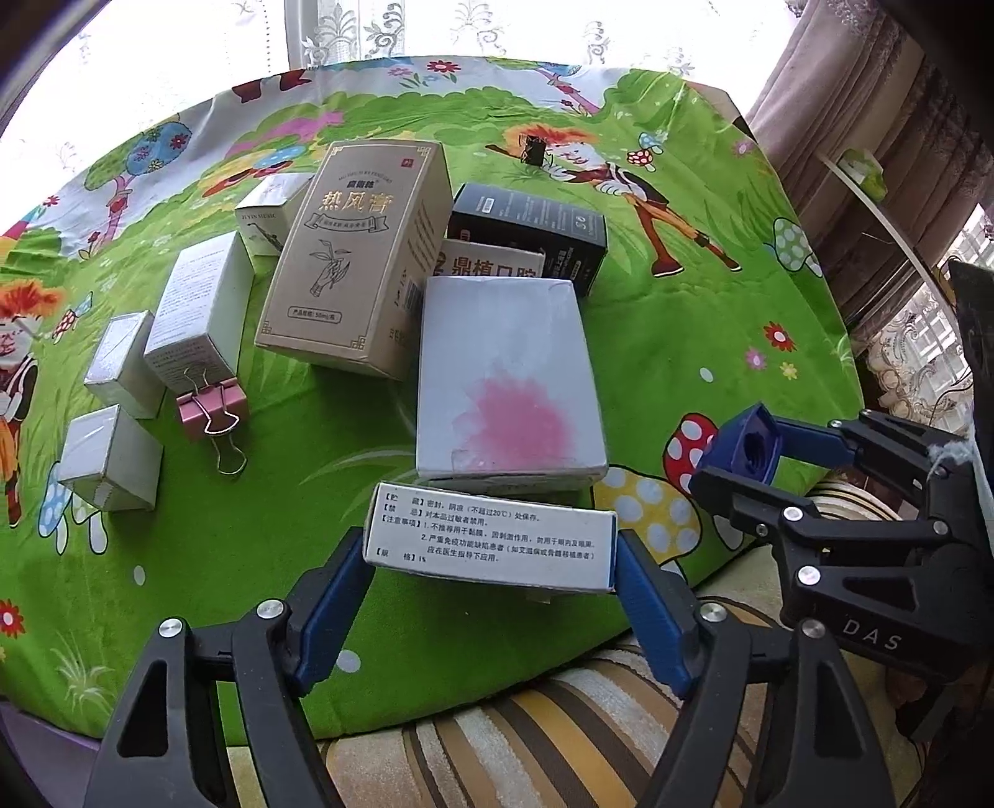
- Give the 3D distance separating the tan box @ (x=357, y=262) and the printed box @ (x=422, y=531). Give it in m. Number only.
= 0.094
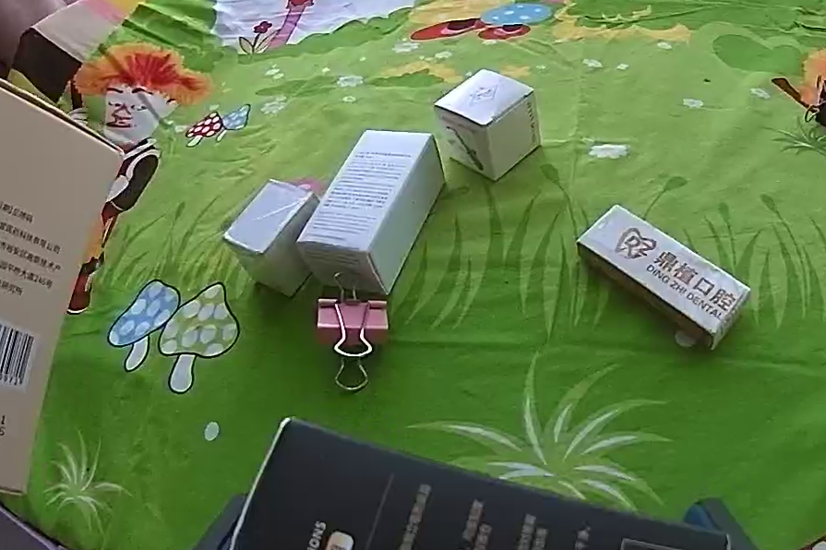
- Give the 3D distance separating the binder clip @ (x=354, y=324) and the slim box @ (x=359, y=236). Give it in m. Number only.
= 0.041
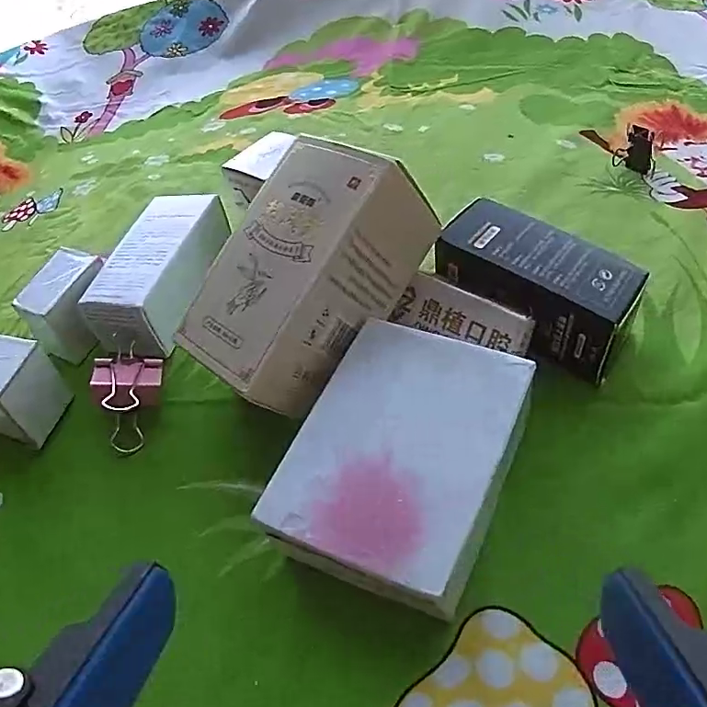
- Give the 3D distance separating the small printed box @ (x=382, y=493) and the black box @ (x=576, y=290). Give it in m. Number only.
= 0.106
